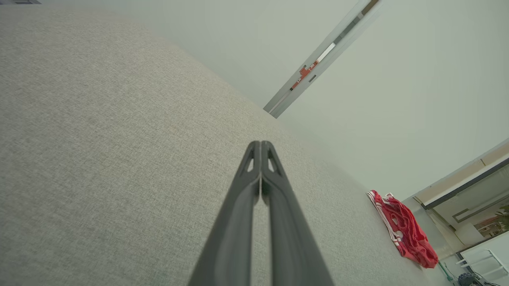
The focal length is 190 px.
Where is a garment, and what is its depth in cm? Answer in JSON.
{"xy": [407, 234], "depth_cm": 47.3}
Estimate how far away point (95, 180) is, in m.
0.16
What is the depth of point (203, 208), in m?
0.21
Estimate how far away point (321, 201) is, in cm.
36.5
